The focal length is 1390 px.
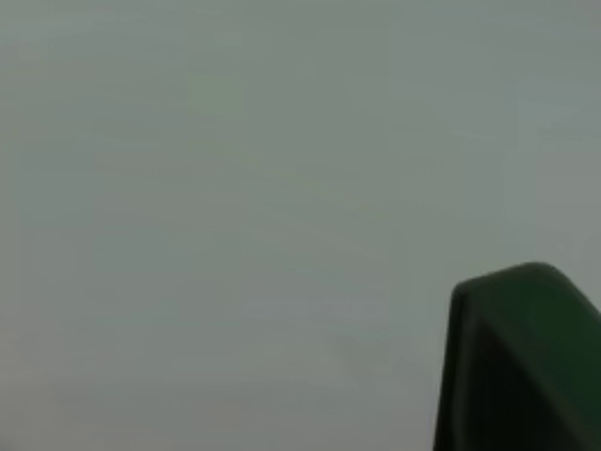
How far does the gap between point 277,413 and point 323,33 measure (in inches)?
5.74

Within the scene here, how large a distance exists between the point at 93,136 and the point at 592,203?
0.126m

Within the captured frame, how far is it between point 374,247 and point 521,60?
0.111 m

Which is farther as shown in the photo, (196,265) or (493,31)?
(493,31)

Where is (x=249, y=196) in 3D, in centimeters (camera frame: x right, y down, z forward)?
(-1.2, -0.7, 31.9)

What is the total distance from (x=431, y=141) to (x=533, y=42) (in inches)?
2.93

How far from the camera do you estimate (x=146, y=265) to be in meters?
0.292

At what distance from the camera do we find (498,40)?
40.9cm

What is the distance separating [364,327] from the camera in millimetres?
295

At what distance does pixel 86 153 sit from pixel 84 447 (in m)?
0.085

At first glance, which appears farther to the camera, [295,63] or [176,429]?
[295,63]

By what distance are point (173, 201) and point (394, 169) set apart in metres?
0.061

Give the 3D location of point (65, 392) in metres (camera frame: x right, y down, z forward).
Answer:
(-0.044, 0.031, 0.261)

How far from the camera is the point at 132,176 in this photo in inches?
12.36

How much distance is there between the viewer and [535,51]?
41.0 centimetres

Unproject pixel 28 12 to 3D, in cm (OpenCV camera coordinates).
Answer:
(-7.0, -5.5, 35.4)

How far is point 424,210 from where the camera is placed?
1.092 feet

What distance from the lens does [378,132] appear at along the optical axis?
353mm

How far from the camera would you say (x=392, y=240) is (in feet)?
1.050

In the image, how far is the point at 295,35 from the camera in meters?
0.381

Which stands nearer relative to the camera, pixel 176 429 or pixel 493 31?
pixel 176 429
